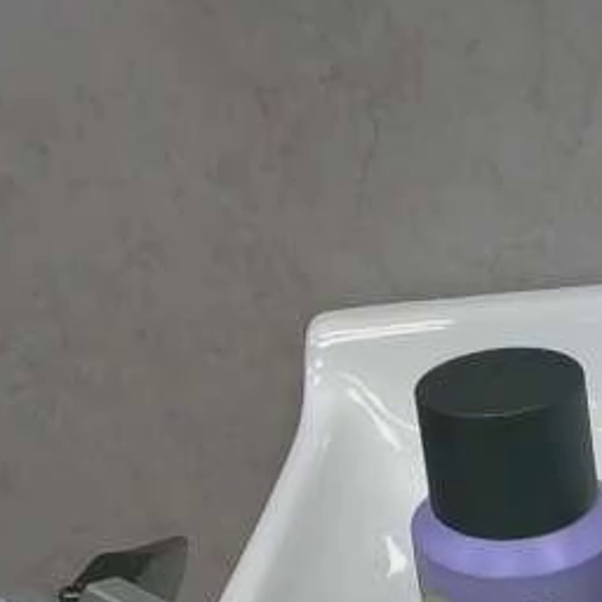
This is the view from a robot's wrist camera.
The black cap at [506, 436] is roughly 3.2 cm across.
